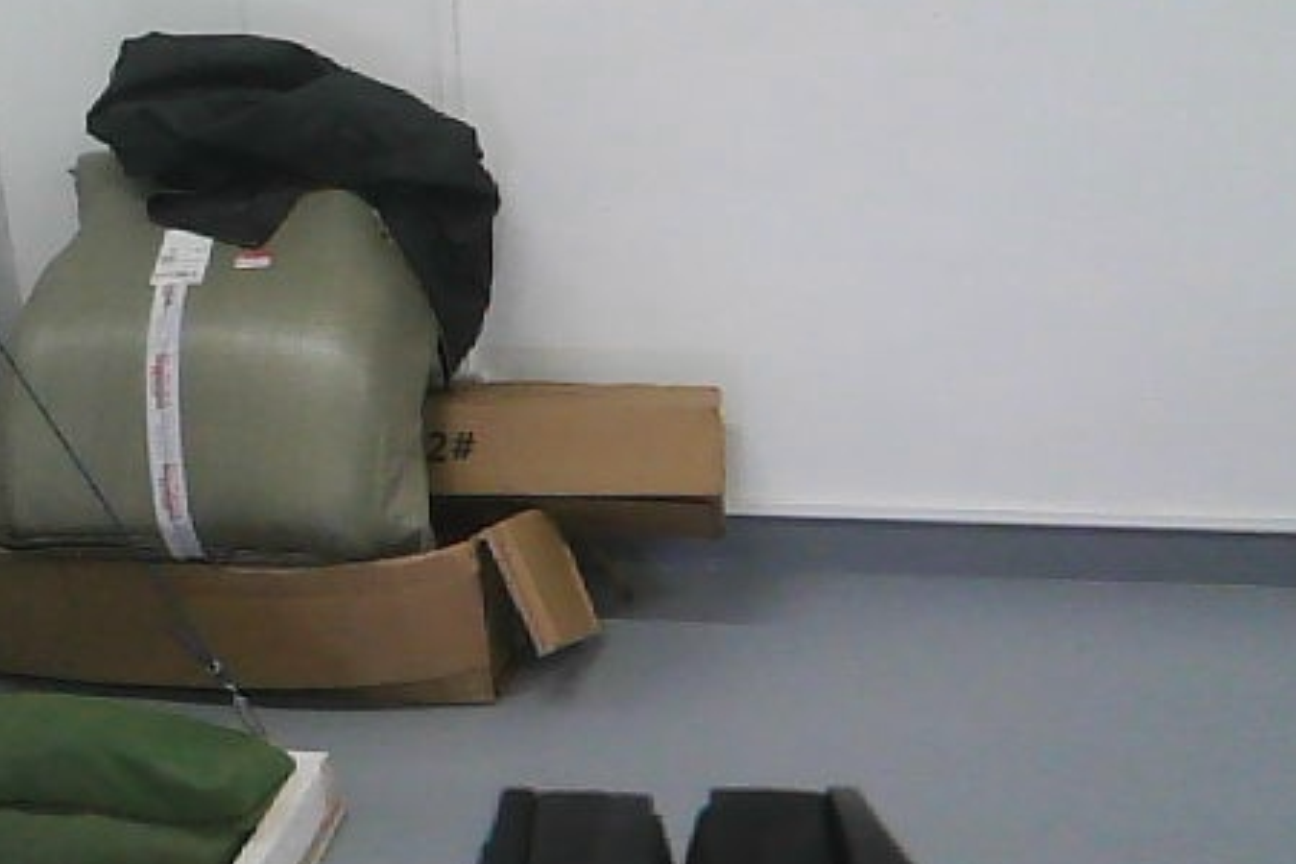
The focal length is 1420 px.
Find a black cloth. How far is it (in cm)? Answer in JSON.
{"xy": [240, 122], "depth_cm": 200.6}
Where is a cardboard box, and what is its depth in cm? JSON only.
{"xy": [433, 626], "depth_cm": 196.4}
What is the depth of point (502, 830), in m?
0.13
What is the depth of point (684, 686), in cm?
209.0
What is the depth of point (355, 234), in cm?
205.0
